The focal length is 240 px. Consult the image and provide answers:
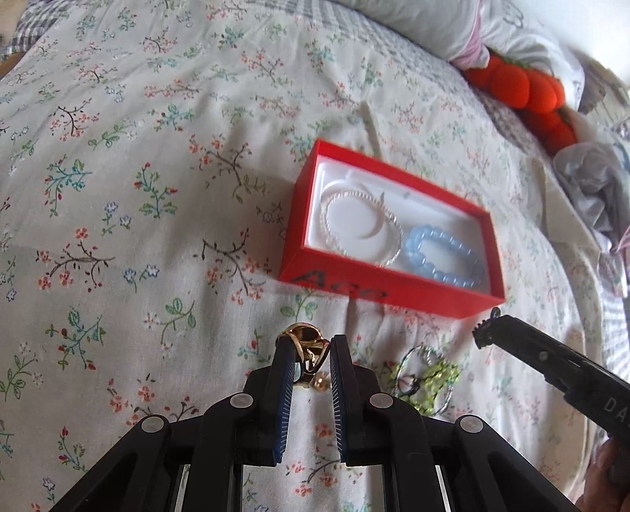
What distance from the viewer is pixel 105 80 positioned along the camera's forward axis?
0.206 metres

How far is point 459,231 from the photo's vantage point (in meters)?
0.240

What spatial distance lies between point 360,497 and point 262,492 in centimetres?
7.1

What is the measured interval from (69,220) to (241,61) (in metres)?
0.305

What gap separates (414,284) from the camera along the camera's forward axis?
0.190 meters

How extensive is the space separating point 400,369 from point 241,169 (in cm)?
20.6

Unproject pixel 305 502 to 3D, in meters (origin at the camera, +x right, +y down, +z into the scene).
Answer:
(-0.007, 0.156, 0.142)

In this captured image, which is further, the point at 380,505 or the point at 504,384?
the point at 504,384

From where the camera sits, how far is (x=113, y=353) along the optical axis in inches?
5.49

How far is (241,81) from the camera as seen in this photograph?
0.954 ft

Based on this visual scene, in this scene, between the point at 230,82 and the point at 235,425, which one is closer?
the point at 235,425

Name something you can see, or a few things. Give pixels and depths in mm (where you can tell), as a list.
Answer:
- clear beaded bracelet (360, 226)
- orange plush toy (528, 89): 525 mm
- open red box (354, 284): 199 mm
- blue beaded bracelet (445, 256)

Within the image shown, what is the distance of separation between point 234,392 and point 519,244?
424 millimetres

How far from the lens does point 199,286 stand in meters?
0.180

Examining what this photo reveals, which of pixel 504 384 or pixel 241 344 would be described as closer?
pixel 241 344

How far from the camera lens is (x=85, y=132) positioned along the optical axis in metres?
0.176

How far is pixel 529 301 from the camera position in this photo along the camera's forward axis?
1.049ft

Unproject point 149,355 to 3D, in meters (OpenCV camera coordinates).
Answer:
(-0.103, 0.056, 0.150)
